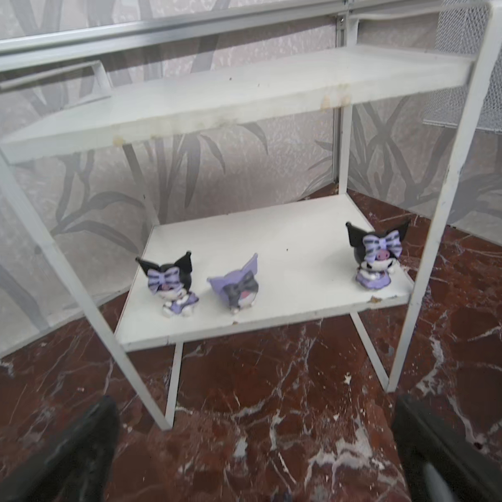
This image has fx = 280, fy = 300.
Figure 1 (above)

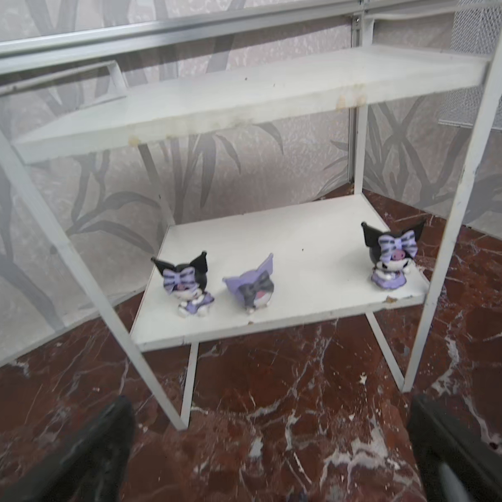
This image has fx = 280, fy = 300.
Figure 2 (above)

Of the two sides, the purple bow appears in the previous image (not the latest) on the right.
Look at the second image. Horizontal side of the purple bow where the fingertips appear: left
